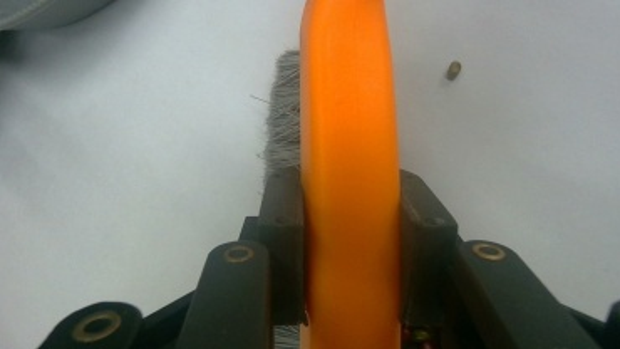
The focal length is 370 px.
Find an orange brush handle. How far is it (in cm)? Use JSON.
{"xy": [347, 121], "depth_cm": 7.6}
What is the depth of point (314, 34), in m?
0.080
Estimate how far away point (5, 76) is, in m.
0.213
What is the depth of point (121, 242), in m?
0.170
